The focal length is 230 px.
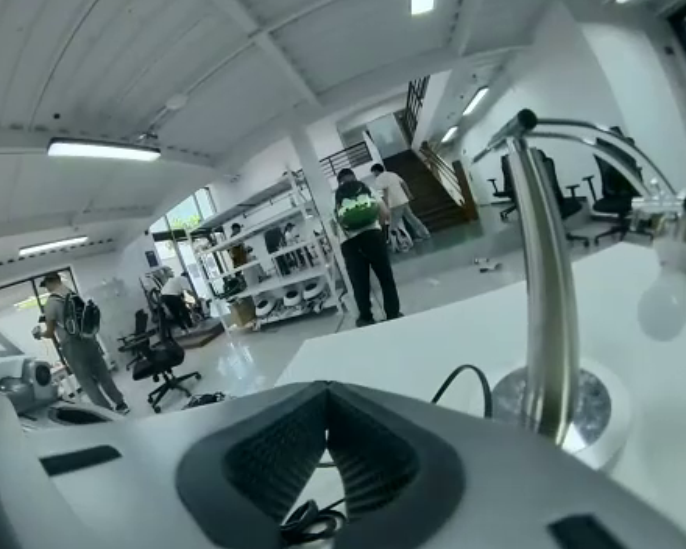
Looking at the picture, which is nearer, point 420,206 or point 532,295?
point 532,295

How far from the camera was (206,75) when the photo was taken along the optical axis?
1.566 metres

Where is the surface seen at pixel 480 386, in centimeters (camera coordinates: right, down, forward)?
(15.8, 12.7, 23.6)

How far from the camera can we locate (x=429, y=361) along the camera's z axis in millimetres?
319

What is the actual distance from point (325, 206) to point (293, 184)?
589 mm

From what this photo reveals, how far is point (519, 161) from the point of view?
12.5cm

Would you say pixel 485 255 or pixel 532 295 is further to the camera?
pixel 485 255

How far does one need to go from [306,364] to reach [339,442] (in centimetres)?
36.9

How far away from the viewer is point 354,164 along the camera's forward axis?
4441mm

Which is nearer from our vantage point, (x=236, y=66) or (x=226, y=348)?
(x=236, y=66)

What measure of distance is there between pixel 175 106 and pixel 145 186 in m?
2.060

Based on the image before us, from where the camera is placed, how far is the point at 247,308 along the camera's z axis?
3426 millimetres

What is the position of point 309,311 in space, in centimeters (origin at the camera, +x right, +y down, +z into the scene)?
(-42.9, 47.5, 299.3)

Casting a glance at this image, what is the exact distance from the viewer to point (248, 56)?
156.3cm

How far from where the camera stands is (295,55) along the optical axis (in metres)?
1.782

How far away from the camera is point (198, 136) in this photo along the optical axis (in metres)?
2.478

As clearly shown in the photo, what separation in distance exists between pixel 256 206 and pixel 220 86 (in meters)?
1.709

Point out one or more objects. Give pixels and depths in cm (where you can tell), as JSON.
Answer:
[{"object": "lamp", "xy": [540, 295], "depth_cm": 13.8}, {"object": "bulb", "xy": [663, 300]}]
